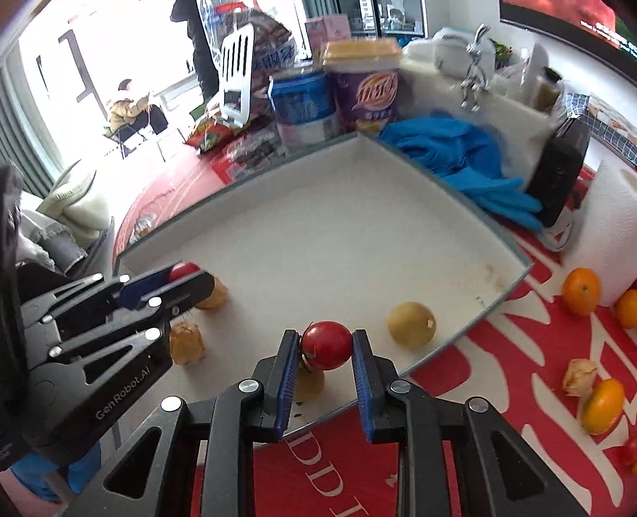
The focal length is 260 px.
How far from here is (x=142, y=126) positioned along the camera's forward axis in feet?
5.888

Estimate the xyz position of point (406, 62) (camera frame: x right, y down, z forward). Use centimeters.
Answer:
(9.8, -22.5, 21.9)

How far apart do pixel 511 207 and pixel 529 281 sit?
0.063 metres

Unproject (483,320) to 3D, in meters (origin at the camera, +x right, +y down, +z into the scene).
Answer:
(0.108, 0.039, 0.140)

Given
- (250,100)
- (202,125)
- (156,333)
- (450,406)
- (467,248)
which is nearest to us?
(450,406)

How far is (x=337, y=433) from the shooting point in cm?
11.9

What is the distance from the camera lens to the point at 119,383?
0.066 metres

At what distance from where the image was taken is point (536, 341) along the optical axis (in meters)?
0.120

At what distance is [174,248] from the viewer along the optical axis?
0.223 meters

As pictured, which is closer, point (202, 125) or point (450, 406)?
point (450, 406)

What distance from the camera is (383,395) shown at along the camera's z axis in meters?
0.070

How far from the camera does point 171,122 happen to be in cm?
194.3

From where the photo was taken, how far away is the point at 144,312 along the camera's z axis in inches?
4.00

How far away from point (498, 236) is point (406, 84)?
0.188 metres

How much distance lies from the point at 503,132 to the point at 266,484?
1.009ft

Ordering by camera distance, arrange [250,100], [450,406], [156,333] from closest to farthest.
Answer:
[450,406] → [156,333] → [250,100]

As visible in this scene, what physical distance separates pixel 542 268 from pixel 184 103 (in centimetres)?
280.6

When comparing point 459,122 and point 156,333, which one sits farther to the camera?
point 459,122

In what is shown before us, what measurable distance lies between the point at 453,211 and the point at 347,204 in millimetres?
91

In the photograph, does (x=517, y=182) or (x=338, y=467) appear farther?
(x=517, y=182)

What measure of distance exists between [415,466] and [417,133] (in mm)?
246

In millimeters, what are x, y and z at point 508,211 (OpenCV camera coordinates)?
(156, -41, 168)

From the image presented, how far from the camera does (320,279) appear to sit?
0.181 m
